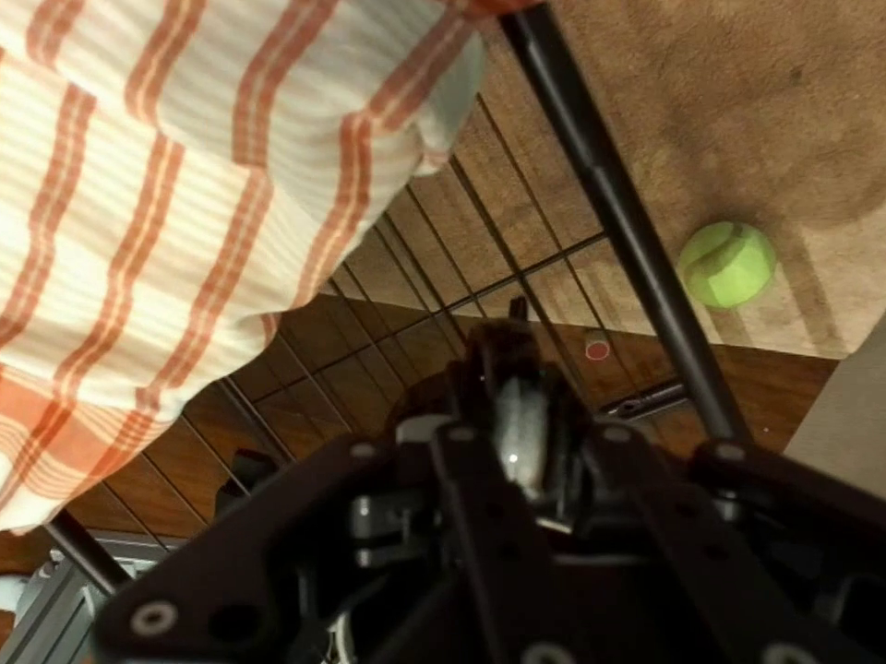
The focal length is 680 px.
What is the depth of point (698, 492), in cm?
10.2
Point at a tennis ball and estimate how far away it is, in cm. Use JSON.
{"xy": [727, 266], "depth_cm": 49.0}
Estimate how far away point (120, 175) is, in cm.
21.4
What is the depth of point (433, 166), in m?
0.182
